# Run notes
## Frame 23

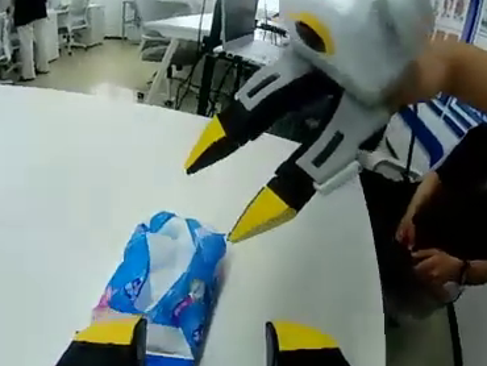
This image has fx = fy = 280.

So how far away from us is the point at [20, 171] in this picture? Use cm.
~33.1 centimetres
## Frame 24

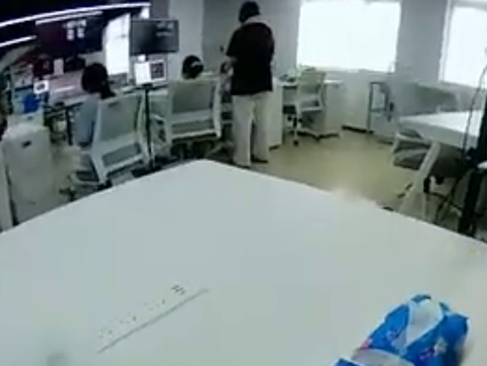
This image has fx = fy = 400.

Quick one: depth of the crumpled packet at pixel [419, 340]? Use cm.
~34.3 centimetres
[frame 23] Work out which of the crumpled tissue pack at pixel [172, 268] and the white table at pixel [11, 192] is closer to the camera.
the crumpled tissue pack
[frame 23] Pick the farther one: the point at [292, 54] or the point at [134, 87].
the point at [134, 87]
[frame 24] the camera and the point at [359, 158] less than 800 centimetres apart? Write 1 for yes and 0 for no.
1
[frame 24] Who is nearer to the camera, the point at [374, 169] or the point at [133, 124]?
the point at [133, 124]
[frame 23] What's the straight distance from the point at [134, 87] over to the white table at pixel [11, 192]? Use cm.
~244.1 centimetres
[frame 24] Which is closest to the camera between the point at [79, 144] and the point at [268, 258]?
the point at [268, 258]
